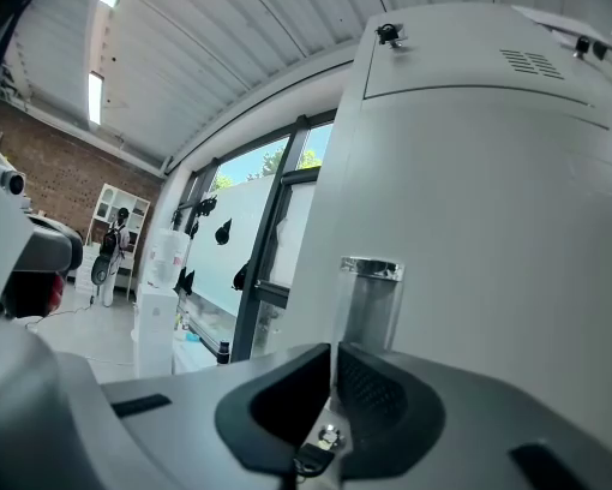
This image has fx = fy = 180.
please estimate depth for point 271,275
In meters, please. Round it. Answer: 1.22 meters
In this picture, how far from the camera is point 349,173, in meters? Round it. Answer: 0.14 meters
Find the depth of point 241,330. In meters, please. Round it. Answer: 1.17 meters
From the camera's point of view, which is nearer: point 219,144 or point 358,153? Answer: point 358,153
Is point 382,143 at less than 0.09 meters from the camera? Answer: no
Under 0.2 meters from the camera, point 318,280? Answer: yes
